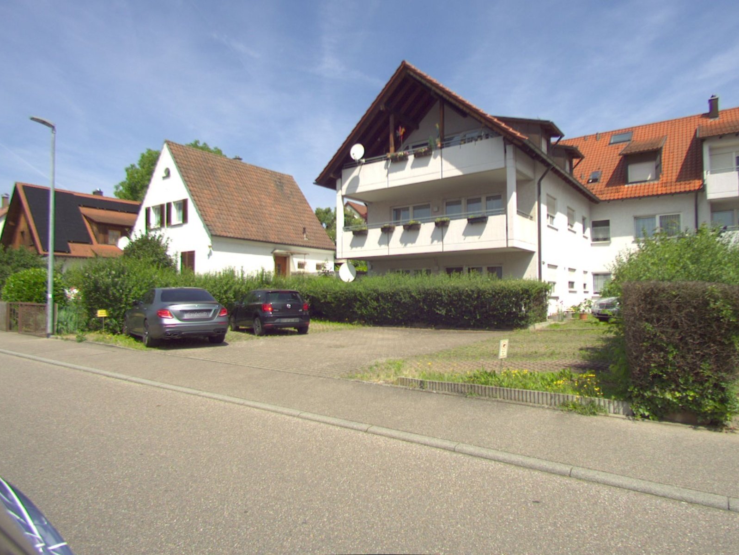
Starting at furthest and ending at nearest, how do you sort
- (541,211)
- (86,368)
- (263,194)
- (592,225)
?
(263,194) > (592,225) > (541,211) > (86,368)

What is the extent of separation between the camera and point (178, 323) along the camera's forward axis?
10876 millimetres

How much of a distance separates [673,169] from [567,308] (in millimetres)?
10322

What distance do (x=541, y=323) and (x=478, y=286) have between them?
2527mm

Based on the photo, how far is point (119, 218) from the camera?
41136 mm

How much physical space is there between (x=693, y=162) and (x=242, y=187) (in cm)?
2478

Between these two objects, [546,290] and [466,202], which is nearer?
[546,290]

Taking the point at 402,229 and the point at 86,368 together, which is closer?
the point at 86,368

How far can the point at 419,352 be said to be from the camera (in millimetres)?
10453

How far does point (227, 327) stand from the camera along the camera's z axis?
11.5 metres

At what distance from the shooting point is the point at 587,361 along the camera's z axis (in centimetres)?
823

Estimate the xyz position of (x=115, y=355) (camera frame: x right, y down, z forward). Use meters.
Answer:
(-5.52, 1.65, 10.25)

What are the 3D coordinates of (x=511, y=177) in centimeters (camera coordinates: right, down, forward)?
(489, -333, 1560)

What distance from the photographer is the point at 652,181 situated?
77.3 feet

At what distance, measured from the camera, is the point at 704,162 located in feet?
71.7

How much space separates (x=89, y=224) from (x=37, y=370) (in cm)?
3413

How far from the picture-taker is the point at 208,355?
1021 cm

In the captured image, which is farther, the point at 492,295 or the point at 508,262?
the point at 508,262

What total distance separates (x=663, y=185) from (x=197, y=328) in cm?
2310

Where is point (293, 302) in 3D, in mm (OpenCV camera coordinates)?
(-2321, 756, 14380)

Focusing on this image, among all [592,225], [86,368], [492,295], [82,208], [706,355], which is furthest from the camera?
[82,208]

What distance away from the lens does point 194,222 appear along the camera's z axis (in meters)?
23.7

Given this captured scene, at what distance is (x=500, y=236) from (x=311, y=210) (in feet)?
59.2
